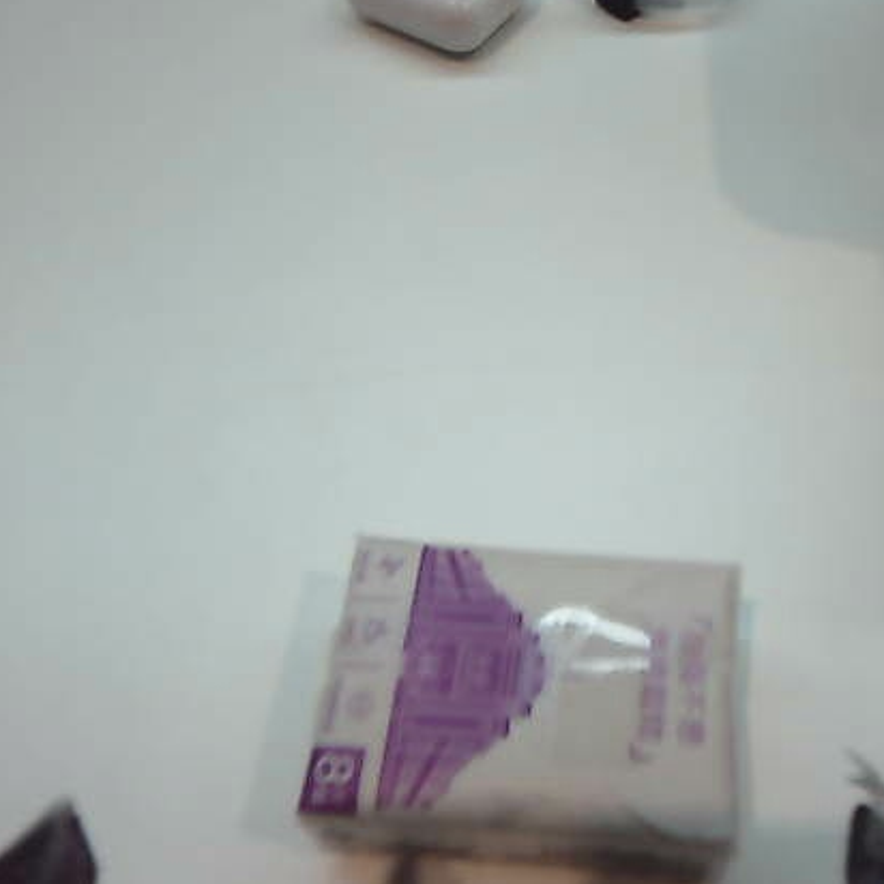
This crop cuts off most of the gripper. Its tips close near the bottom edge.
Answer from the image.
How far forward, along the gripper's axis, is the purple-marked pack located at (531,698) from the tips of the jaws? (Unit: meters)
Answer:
0.064 m
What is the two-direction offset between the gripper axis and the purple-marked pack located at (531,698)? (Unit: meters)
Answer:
Right by 0.004 m; down by 0.041 m
